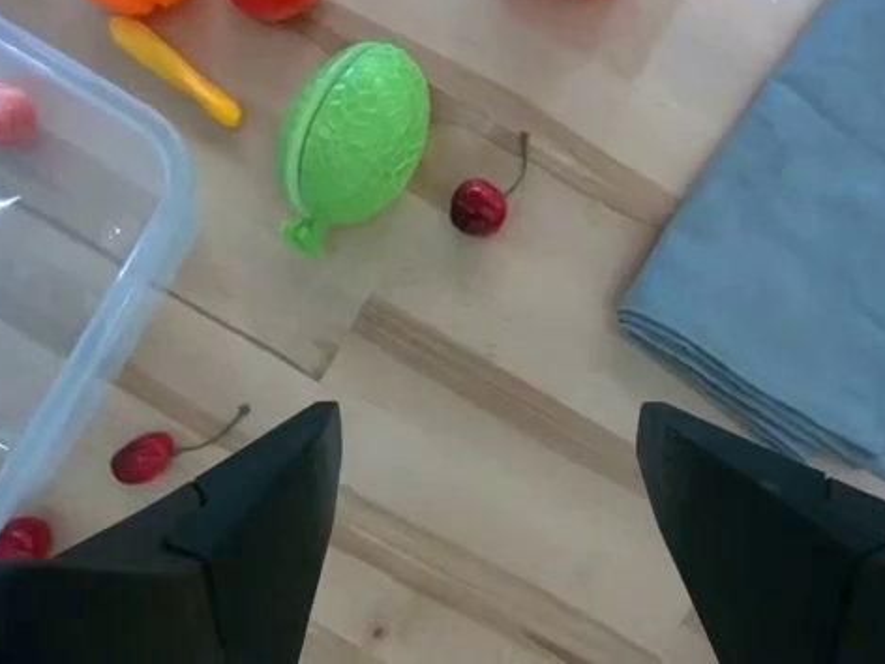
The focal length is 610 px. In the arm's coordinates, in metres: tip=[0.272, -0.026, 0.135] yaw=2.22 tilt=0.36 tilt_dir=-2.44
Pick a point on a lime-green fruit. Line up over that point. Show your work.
Lime-green fruit: at (353, 119)
Spot straight below the gripper: (483, 370)
Offset right in the image: about -0.048 m
Offset up in the image: about 0.090 m
Image right, in the arm's axes = (cos(yaw), sin(yaw)) = (cos(2.22), sin(2.22)) = (-0.605, 0.797)
Image up, in the arm's axes = (-sin(yaw), cos(yaw)) = (-0.797, -0.605)
Move = offset right * image right + offset up * image up = -0.048 * (-0.605, 0.797) + 0.090 * (-0.797, -0.605) = (-0.043, -0.093) m
Target = tip + move = (0.272, -0.026) + (-0.043, -0.093) = (0.229, -0.119) m
Distance to move = sqrt((-0.043)^2 + (-0.093)^2) = 0.102 m
Lined up before moving (within 0.02 m)? 0.102 >= 0.02, so no
